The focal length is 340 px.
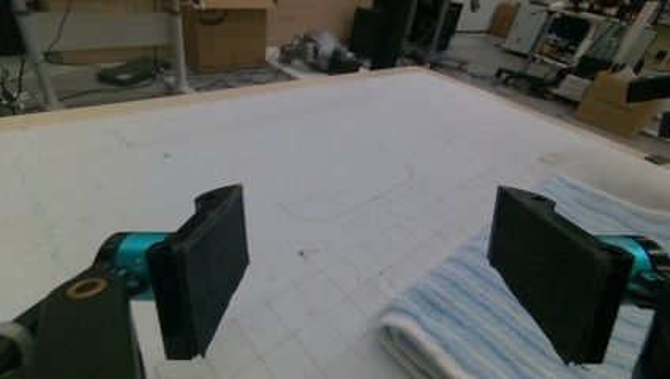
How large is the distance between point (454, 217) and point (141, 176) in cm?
24.9

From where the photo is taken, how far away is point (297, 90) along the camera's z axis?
465mm

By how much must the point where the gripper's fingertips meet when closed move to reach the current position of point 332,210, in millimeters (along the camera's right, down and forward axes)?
(-12, 9, 150)

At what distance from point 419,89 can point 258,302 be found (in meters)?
0.469

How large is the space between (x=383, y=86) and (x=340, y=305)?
423 mm

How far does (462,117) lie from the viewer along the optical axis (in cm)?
47.8

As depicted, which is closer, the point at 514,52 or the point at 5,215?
the point at 5,215

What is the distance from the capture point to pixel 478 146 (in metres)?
0.409

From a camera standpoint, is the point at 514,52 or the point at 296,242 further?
the point at 514,52

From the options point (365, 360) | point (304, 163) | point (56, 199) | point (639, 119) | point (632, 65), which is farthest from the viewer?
point (632, 65)

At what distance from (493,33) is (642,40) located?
176.2 cm

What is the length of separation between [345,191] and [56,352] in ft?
0.810

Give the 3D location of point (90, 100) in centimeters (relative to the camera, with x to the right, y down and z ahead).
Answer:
(-119.7, -43.8, 166.6)

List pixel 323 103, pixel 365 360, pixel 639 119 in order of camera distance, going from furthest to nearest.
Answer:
pixel 639 119, pixel 323 103, pixel 365 360

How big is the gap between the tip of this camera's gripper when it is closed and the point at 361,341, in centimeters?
9.6

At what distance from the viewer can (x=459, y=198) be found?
30.6cm

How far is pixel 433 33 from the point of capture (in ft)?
10.844

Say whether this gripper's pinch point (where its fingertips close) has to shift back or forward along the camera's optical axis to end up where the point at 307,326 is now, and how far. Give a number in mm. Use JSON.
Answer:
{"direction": "forward", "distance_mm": 67}

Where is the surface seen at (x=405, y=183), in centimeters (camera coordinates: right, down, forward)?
(6.4, -0.5, 31.2)

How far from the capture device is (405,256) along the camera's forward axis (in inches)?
9.26

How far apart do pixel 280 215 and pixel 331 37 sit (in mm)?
2503

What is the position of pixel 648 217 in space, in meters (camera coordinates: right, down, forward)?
(0.293, 0.026, 0.318)

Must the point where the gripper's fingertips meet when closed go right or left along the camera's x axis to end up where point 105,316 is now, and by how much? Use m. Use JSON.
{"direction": "left", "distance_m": 0.045}

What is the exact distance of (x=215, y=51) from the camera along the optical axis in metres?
2.167

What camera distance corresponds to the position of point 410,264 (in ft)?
0.752

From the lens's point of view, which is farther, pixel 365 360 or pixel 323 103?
pixel 323 103

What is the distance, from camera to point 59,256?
191mm
